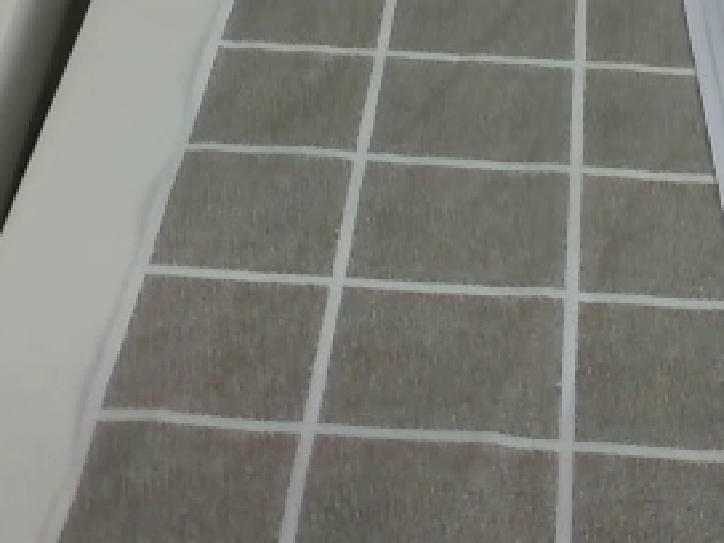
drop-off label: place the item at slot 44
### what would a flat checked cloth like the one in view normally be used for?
a cloth like that is normally used for covering a surface or for wiping and drying things.

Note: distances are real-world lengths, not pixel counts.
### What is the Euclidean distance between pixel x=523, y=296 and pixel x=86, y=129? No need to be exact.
Roughly 12 centimeters

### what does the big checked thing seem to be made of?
it seems to be made of woven fabric.

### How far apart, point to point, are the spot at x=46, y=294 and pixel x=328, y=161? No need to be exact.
Roughly 7 centimeters

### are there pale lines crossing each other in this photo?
yes, there are

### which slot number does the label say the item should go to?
slot 44

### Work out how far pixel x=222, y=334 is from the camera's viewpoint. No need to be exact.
Roughly 34 centimeters

